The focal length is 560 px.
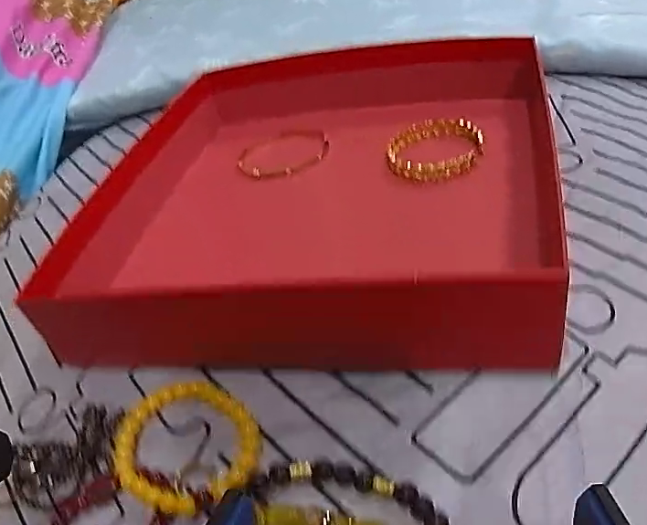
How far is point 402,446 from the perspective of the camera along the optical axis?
19.2 centimetres

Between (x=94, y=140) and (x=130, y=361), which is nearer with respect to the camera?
(x=130, y=361)

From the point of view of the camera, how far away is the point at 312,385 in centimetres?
22.3

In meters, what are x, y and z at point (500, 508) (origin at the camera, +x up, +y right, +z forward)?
(-0.079, 0.057, 0.165)

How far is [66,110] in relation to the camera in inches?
20.13

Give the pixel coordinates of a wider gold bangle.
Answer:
(436, 151)

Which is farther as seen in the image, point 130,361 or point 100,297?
point 130,361

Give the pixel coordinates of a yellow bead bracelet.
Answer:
(186, 452)

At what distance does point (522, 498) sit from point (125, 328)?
0.173 metres

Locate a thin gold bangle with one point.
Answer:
(285, 155)

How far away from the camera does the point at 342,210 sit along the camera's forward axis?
12.13 inches

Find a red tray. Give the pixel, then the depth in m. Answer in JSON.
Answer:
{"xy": [322, 320], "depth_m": 0.202}

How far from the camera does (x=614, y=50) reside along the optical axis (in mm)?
351

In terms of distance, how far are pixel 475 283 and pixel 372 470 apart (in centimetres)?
7.5

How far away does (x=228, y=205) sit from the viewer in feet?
1.122

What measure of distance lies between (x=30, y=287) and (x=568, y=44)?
0.373 m

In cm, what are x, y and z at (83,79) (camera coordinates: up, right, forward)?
(20.0, -25.8, 54.5)

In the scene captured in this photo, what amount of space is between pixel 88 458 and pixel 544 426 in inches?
7.50

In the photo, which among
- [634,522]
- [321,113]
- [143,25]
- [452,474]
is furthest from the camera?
[143,25]

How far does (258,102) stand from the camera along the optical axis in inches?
16.31

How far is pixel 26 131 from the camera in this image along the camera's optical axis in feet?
1.631
